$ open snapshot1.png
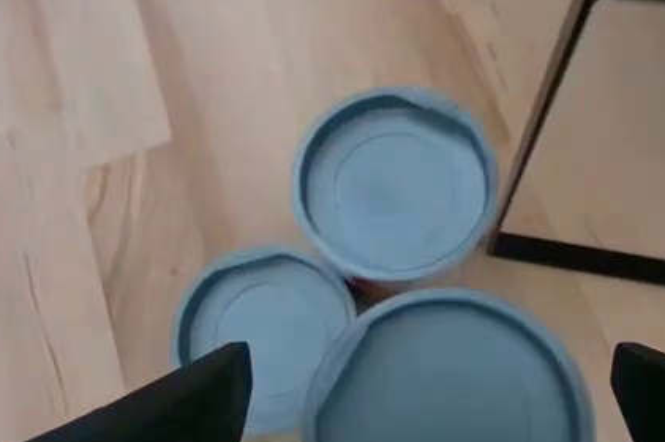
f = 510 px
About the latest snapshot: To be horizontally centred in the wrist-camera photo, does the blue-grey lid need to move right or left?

left

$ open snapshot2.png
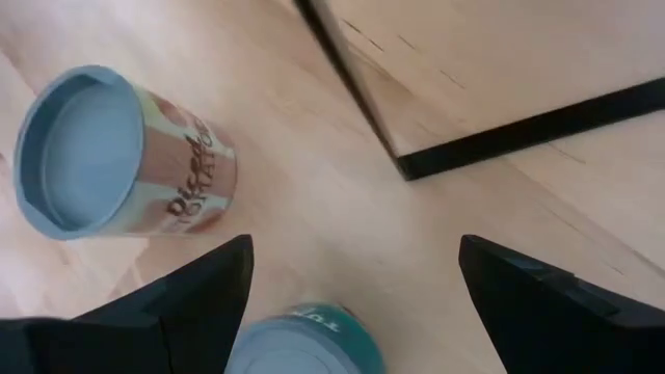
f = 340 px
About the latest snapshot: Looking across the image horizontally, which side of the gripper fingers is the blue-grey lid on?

left

